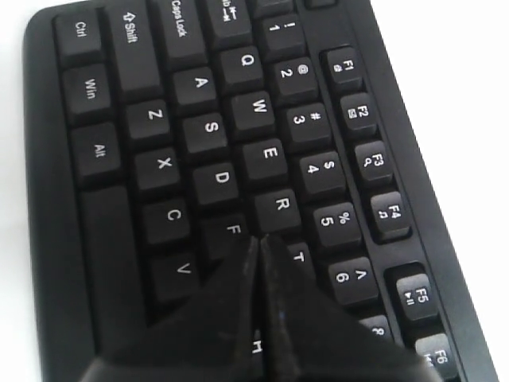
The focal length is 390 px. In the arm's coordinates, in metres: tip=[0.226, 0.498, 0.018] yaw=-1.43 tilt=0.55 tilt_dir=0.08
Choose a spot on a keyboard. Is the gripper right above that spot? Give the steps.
Keyboard: at (103, 231)
Where the gripper would land: (257, 282)
Error right in the picture ≈ -0.052 m
Error up in the picture ≈ 0.016 m
Picture right, in the arm's axes = (cos(yaw), sin(yaw)) = (cos(-1.43), sin(-1.43)) = (0.140, -0.990)
Picture up, in the arm's axes = (-sin(yaw), cos(yaw)) = (0.990, 0.140)
Move = error right × picture right + error up × picture up = -0.052 × (0.140, -0.990) + 0.016 × (0.990, 0.140) = (0.009, 0.054) m
Target = tip + move = (0.226, 0.498) + (0.009, 0.054) = (0.235, 0.552) m
Length of the move = √(0.009² + 0.054²) = 0.055 m
Lined up (within 0.02 m)? 0.055 ≥ 0.02, so no
